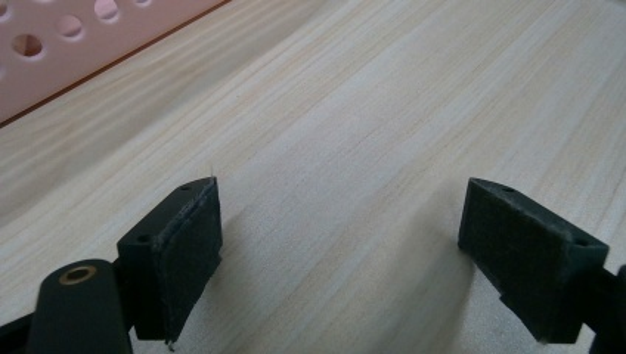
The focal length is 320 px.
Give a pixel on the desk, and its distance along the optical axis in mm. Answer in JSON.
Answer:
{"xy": [355, 111], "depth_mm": 131}

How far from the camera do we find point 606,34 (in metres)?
0.154

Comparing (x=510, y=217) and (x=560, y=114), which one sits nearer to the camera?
(x=510, y=217)

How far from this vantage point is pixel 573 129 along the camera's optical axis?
0.419ft

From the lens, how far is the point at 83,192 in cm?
11.3

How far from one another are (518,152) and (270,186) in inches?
3.74

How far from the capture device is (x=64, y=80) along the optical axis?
0.129m

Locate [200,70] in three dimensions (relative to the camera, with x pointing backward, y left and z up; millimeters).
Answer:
(-141, 50, 47)

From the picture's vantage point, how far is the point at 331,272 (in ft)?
0.331

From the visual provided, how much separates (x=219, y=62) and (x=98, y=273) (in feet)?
0.359

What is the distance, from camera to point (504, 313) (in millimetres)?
95

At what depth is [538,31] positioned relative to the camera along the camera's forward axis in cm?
15.5

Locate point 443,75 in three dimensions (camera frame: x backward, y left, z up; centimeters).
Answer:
(-14.1, -5.8, 4.5)

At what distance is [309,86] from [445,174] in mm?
66

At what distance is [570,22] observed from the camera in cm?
15.8

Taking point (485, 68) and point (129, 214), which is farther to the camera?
point (485, 68)

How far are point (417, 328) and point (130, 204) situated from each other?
0.102m

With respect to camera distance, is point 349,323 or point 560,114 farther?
point 560,114
